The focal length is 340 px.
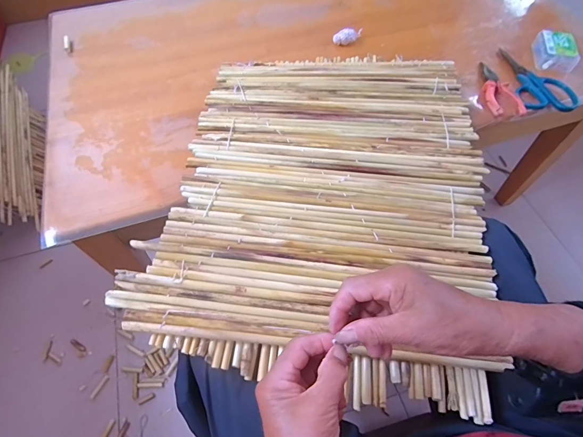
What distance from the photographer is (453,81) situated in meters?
0.571

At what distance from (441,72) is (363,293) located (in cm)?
48.7

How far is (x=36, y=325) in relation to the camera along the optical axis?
782 millimetres

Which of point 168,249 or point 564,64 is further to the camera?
point 564,64

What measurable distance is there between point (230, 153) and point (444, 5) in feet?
1.956

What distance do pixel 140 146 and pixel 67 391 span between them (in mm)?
586

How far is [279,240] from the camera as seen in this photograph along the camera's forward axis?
42.8 centimetres

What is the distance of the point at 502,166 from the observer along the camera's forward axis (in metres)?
1.043

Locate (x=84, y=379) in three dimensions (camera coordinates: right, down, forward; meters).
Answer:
(-0.461, 0.357, 0.734)

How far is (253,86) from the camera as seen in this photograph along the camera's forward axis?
569 millimetres

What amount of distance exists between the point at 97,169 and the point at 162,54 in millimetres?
276

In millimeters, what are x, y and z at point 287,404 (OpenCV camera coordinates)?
(-3, 130, 236)

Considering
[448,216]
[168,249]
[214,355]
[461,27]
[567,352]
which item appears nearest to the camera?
[567,352]

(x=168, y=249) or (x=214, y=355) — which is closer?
(x=214, y=355)

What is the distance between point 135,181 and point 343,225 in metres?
0.309

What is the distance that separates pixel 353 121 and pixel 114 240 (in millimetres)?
417

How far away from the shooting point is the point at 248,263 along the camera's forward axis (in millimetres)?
408

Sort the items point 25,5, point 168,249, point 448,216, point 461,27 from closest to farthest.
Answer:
point 168,249, point 448,216, point 461,27, point 25,5

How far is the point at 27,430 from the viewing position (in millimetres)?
691

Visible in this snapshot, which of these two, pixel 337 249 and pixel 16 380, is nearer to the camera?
pixel 337 249

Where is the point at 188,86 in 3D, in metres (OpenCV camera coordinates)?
(-0.187, -0.238, 0.599)

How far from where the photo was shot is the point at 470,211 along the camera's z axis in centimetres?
46.5

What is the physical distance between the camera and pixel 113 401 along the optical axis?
0.718m
